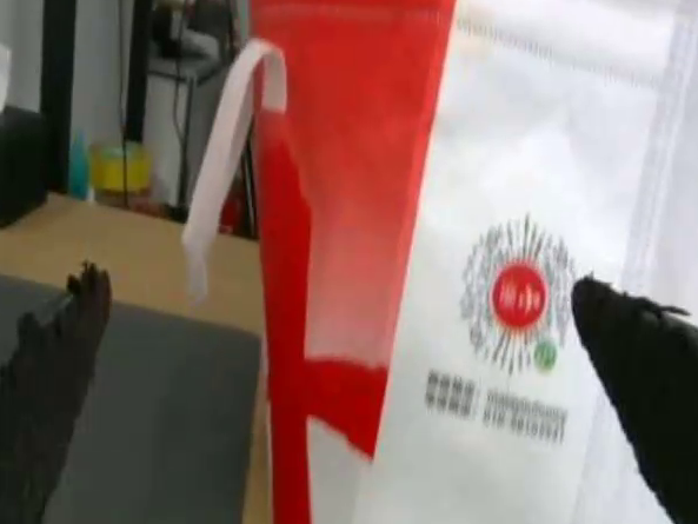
| Euclidean the bag at pixel <536, 338>–the spot at pixel <667, 420> | 4.8 in |
| closest to lens, the bag at pixel <536, 338> or the spot at pixel <667, 420> | The spot at pixel <667, 420> |
| lens-to-spot at pixel <414, 205> distance | 8.8 in |
